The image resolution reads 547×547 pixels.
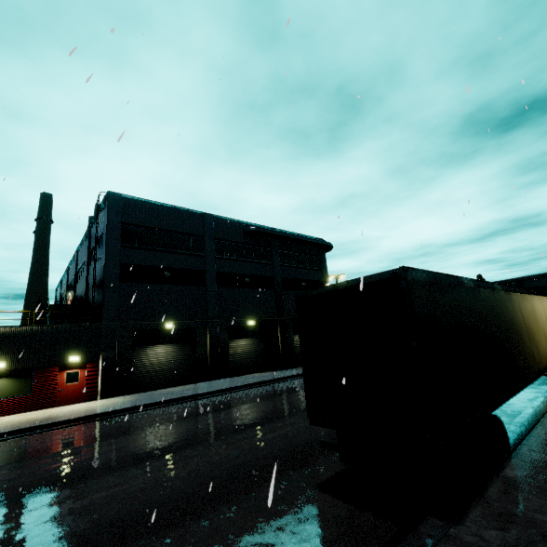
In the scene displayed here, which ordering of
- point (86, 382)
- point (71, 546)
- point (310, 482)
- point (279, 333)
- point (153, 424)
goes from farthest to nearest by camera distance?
point (279, 333)
point (86, 382)
point (153, 424)
point (310, 482)
point (71, 546)

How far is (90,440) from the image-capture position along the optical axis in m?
11.2

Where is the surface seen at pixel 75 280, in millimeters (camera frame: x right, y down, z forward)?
(-22464, 780, 33637)

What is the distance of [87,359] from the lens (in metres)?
19.6

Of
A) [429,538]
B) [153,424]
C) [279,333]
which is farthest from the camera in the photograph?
[279,333]

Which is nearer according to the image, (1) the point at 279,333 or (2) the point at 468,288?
(2) the point at 468,288

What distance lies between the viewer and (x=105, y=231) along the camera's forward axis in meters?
22.1

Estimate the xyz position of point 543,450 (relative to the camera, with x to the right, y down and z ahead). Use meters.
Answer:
(5.70, 3.74, 6.38)

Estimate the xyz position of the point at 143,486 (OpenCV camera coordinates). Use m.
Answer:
(-3.01, 4.93, 6.94)

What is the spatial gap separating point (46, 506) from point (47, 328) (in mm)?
15401

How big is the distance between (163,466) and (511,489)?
7709 mm

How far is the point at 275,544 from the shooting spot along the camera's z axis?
4602 mm

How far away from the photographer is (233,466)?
7647 millimetres

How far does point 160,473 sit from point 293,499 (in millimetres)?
3792

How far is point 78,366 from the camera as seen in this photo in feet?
63.3

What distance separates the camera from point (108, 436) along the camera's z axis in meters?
11.5

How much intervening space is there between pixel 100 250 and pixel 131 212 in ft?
15.2

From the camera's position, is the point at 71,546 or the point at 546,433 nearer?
the point at 71,546

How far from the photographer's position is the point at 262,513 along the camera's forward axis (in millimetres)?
5444

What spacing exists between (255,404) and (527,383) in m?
11.0

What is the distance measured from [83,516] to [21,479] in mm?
3772

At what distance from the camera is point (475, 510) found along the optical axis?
4.58m

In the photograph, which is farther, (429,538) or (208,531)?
(208,531)
